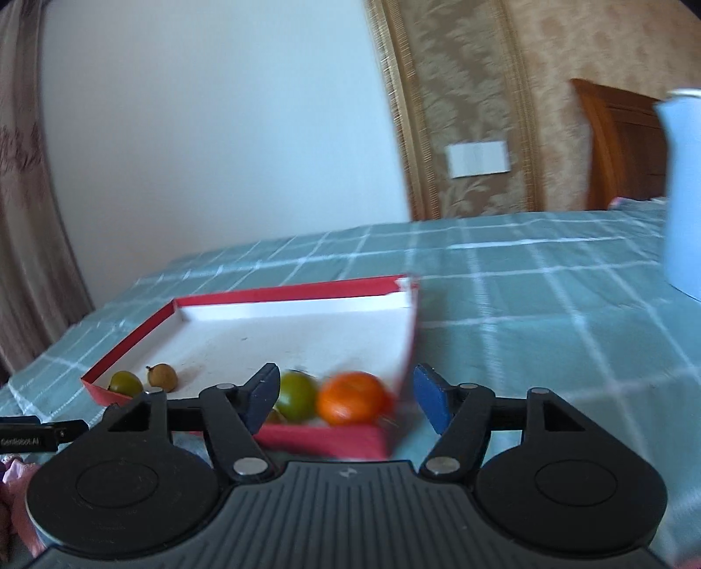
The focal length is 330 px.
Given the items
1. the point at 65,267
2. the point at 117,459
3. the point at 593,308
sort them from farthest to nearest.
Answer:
the point at 65,267
the point at 593,308
the point at 117,459

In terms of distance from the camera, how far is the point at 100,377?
27.6cm

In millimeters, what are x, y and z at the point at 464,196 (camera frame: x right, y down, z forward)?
(320, -259, 827)

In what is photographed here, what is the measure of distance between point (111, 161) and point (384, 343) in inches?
42.94

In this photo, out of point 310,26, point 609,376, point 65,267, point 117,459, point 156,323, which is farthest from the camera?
point 65,267

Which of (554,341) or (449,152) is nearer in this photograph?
(554,341)

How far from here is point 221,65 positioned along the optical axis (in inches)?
29.10

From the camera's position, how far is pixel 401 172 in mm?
885

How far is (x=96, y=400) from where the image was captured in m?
0.259

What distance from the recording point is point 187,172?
0.861 meters

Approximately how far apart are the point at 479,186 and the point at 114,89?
1.208 m

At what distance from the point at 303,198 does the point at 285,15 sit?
0.581 metres

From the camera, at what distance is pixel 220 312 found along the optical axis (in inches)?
15.41

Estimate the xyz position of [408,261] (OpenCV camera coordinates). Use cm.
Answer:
(8.6, -4.4, 45.6)

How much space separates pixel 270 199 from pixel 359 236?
1.348 feet

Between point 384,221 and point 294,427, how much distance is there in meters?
0.826

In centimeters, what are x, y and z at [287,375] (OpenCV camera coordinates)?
(-4.1, 5.8, 21.9)

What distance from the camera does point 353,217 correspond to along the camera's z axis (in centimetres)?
92.9

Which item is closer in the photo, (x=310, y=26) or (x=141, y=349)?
(x=141, y=349)

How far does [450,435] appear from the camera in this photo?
67mm

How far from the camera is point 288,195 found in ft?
2.956

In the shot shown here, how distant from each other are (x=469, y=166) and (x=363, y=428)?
81.9cm
